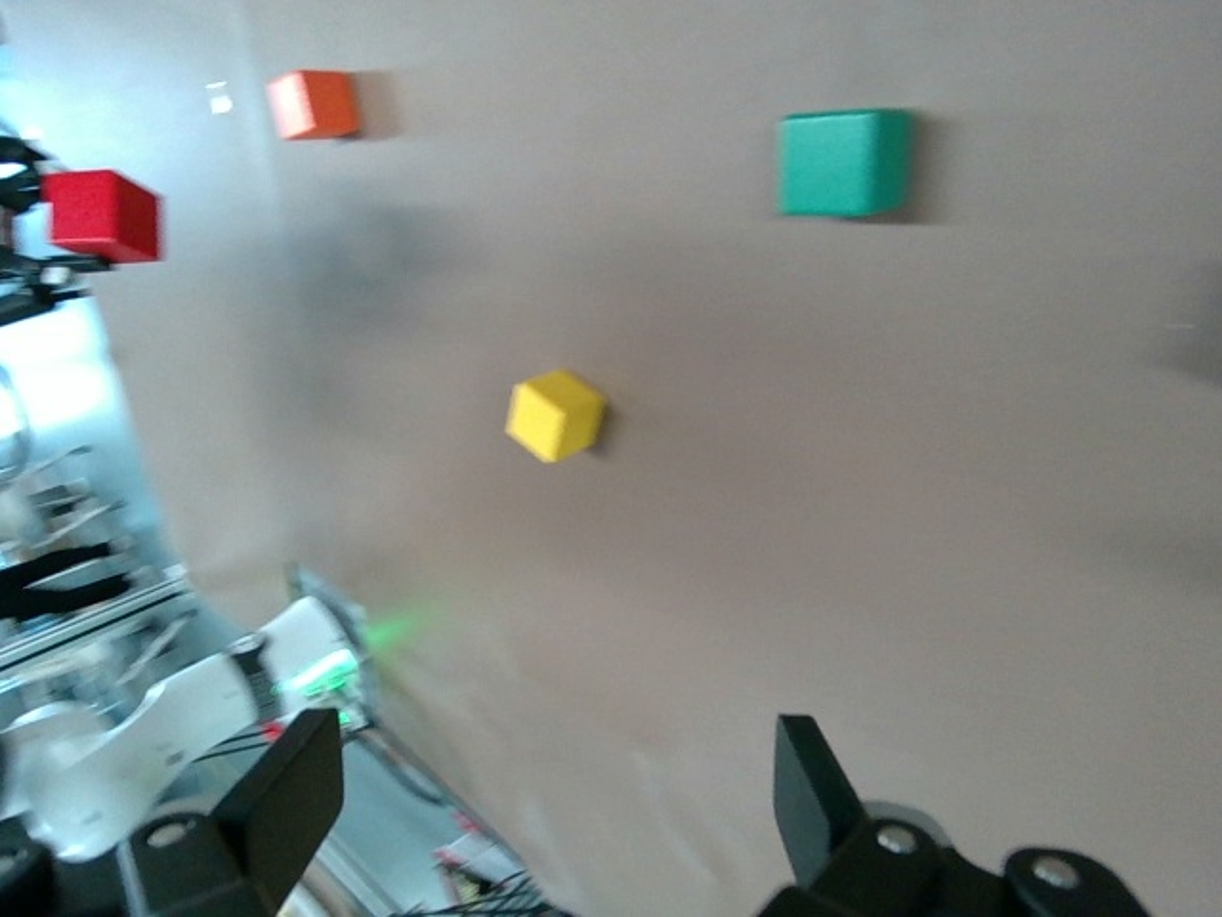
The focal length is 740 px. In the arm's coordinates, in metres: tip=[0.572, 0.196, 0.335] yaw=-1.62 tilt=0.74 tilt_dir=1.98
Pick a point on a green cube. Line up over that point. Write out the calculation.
Green cube: pixel (846, 161)
Spot straight below the gripper: (982, 373)
Gap right in the picture ≈ -0.069 m
Gap up in the picture ≈ 0.109 m
Picture right, in the arm's axes = (cos(yaw), sin(yaw)) = (cos(-1.62), sin(-1.62)) = (-0.049, -0.999)
Picture up, in the arm's axes = (-sin(yaw), cos(yaw)) = (0.999, -0.049)
Move = gap right × picture right + gap up × picture up = -0.069 × (-0.049, -0.999) + 0.109 × (0.999, -0.049) = (0.112, 0.064) m
Goal = tip + move = (0.572, 0.196) + (0.112, 0.064) = (0.684, 0.260) m
Length of the move = √(0.112² + 0.064²) = 0.129 m
Lined up before moving (within 0.02 m)? 0.129 ≥ 0.02, so no
